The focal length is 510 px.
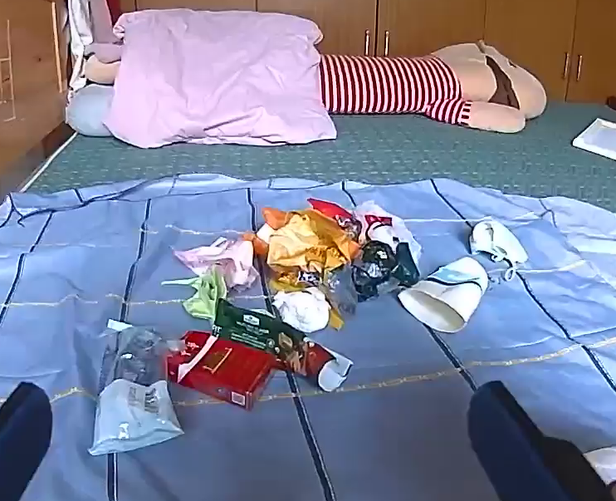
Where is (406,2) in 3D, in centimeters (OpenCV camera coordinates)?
(33.3, -79.5, 149.7)

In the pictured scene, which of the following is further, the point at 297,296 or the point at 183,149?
the point at 183,149

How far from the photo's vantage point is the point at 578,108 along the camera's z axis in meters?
1.576

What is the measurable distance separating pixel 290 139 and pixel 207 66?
0.263 meters

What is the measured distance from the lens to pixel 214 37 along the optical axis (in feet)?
3.738

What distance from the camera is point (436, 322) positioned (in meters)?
0.544

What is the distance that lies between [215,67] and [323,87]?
0.286m

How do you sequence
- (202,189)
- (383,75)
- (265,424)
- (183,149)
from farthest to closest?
1. (383,75)
2. (183,149)
3. (202,189)
4. (265,424)

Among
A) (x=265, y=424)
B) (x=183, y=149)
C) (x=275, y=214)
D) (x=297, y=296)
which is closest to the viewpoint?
(x=265, y=424)

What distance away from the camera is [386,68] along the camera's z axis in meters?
1.282

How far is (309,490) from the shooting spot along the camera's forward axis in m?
0.365

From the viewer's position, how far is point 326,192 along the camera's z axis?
844mm

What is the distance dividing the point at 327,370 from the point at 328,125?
2.411ft

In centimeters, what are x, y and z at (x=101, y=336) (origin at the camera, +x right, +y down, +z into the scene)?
(-21.4, 9.1, 49.8)

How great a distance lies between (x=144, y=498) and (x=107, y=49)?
110.6cm

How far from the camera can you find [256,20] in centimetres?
122.4

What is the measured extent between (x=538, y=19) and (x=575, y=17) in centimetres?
17.0

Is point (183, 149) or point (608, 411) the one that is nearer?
point (608, 411)

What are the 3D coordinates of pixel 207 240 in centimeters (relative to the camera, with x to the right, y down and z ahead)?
(-13.6, -1.4, 68.3)

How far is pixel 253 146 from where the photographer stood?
1.040 m

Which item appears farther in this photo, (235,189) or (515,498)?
(235,189)

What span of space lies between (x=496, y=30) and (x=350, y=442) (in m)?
1.590

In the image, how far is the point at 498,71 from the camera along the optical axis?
127.8 cm
